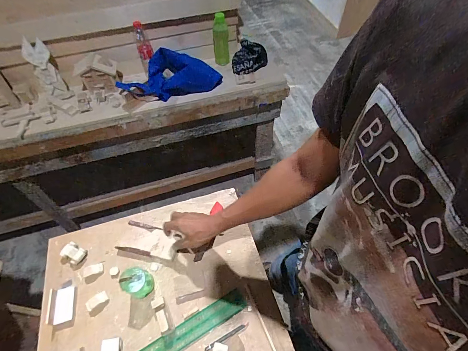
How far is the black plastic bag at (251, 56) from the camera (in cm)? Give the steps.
Opposite edges: (245, 38), (245, 74)
True span ≈ 16.5 cm
Apparent span = 74 − 38 = 36 px
Focal length ≈ 260 px
Distance from the camera = focal length × true span / apparent span = 260 × 16.5 / 36 = 119.2 cm
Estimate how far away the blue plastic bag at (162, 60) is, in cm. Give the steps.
Opposite edges: (115, 86), (222, 76)
True span ≈ 43.8 cm
Apparent span = √((222 − 115)² + (86 − 76)²) = 107 px
Distance from the camera = focal length × true span / apparent span = 260 × 43.8 / 107 = 106.4 cm
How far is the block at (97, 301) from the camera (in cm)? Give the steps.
Opposite edges: (86, 307), (106, 294)
True span ≈ 5.8 cm
Apparent span = √((106 − 86)² + (307 − 294)²) = 24 px
Distance from the camera = focal length × true span / apparent span = 260 × 5.8 / 24 = 62.8 cm
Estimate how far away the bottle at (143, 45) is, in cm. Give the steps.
Opposite edges: (135, 20), (147, 77)
True span ≈ 24.4 cm
Apparent span = √((147 − 135)² + (77 − 20)²) = 58 px
Distance from the camera = focal length × true span / apparent span = 260 × 24.4 / 58 = 109.4 cm
